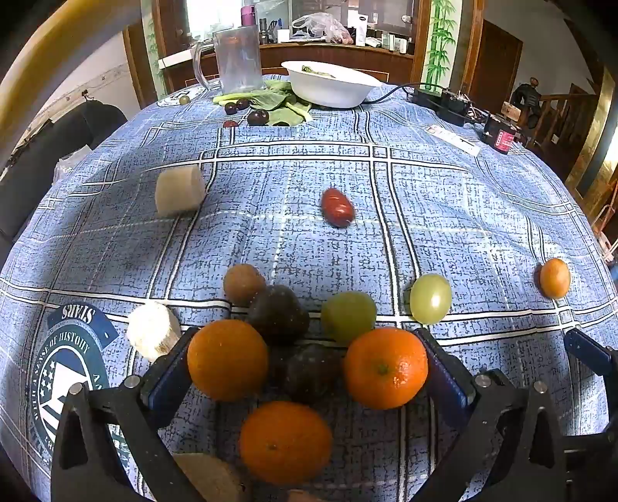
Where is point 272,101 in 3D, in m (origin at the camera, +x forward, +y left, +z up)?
(0.292, 0.053, 0.235)

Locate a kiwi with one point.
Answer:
(211, 479)

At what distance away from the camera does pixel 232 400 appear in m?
0.08

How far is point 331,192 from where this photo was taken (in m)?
0.15

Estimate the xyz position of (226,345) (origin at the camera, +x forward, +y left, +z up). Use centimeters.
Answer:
(7.8, 2.9, -3.1)

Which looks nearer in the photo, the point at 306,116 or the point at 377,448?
the point at 377,448

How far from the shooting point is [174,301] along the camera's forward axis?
0.12 metres

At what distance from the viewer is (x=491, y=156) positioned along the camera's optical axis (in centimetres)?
24.7

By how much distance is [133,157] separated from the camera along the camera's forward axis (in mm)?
221

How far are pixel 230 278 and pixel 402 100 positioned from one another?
45.3 centimetres

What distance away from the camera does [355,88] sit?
250 millimetres

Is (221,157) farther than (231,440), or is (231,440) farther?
(221,157)

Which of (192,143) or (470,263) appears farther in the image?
(192,143)

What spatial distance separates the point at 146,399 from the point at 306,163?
7.83 inches

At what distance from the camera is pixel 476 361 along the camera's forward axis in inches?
3.87

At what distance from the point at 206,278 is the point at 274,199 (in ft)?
0.25

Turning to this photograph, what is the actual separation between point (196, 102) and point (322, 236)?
0.43 meters

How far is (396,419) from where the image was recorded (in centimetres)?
8.7
